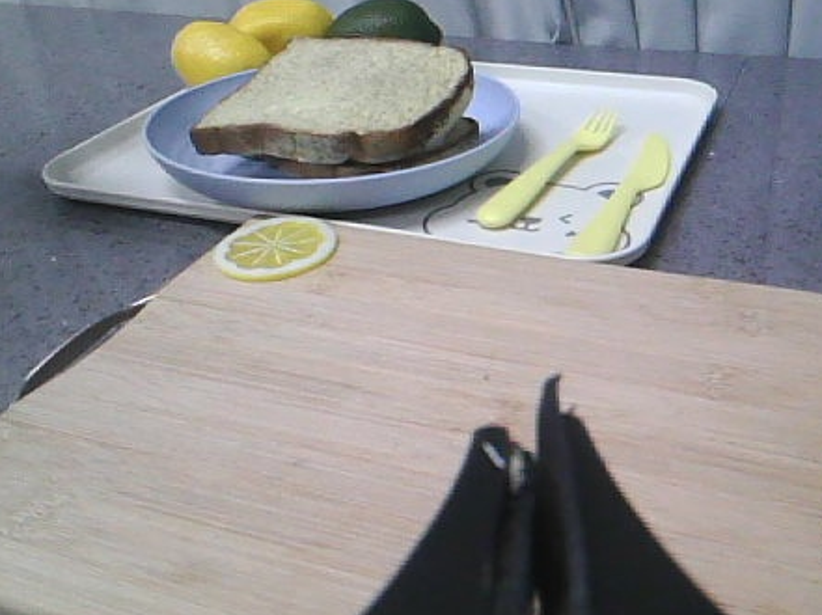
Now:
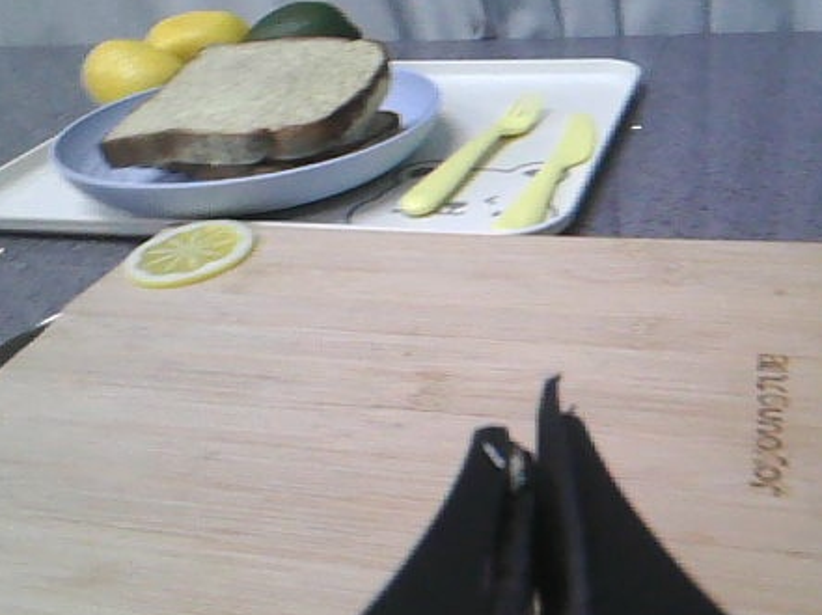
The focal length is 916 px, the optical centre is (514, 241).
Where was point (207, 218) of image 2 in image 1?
[292, 214]
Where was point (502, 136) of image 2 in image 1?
[578, 152]
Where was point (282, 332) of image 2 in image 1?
[364, 342]
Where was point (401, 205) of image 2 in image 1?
[477, 216]
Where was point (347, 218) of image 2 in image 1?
[424, 224]
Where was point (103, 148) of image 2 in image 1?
[194, 134]
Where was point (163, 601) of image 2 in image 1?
[254, 608]
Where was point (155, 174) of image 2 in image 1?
[242, 162]
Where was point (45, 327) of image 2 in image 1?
[138, 309]
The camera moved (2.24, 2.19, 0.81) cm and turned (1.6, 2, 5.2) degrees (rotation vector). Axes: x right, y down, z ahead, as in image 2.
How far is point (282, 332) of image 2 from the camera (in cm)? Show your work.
Same point in image 1: (364, 342)
Lens distortion: small
Corrected for the turn = (364, 342) rotated by (-1.6, -2, -5.2) degrees = (341, 383)
Disparity in x = 341 - 282 = 59 px
Pixels from centre = 341 - 514 = -173 px
Depth = (focal length × move right - pixels from centre × move ahead) / disparity = (916 × 2.24 - (-173) × 0.81) / 59 = (2051.84 - (-140.13)) / 59 = 2191.97 / 59 = 37.2 cm
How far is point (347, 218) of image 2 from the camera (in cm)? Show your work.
Same point in image 1: (424, 224)
Lens distortion: small
Corrected for the turn = (424, 224) rotated by (-1.6, -2, -5.2) degrees = (392, 259)
Disparity in x = 392 - 347 = 45 px
Pixels from centre = 392 - 514 = -122 px
Depth = (focal length × move right - pixels from centre × move ahead) / disparity = (916 × 2.24 - (-122) × 0.81) / 45 = (2051.84 - (-98.82)) / 45 = 2150.66 / 45 = 47.8 cm
